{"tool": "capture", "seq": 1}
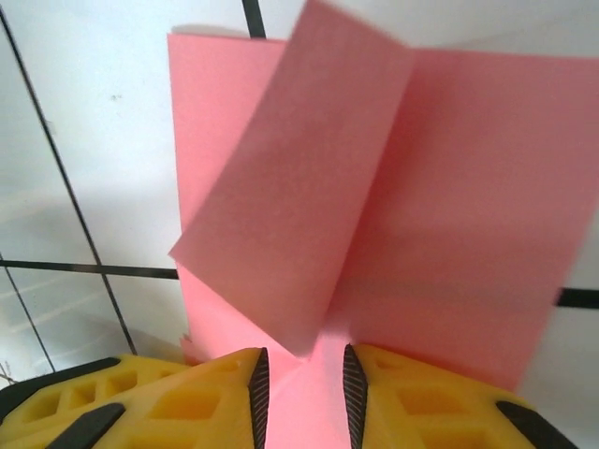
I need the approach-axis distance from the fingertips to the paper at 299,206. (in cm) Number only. 1.0
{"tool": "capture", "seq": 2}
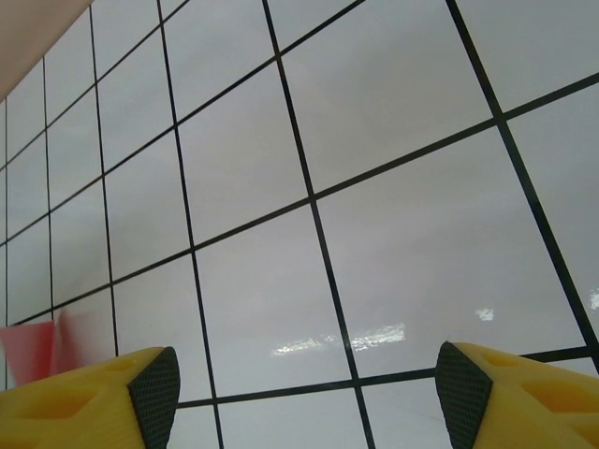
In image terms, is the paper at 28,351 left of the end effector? yes
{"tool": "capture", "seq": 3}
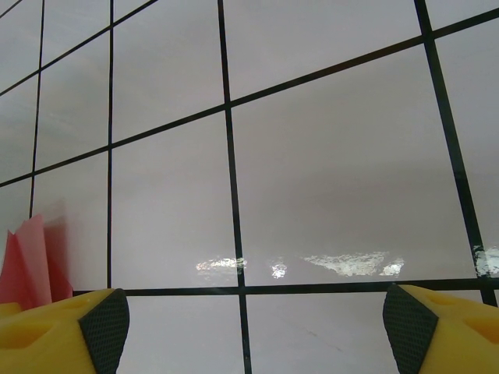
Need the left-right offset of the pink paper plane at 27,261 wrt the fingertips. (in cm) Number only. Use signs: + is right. -17.2
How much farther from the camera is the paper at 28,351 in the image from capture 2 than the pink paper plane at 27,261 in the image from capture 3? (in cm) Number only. 9.7
